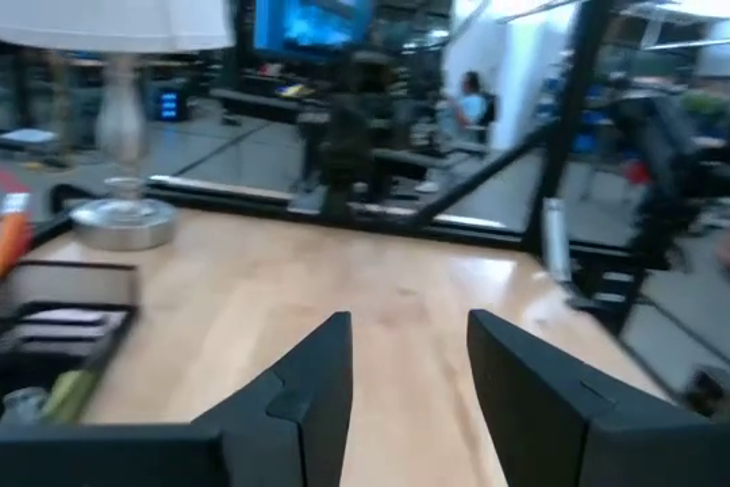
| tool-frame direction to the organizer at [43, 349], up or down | down |
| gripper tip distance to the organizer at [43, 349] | 346 mm |
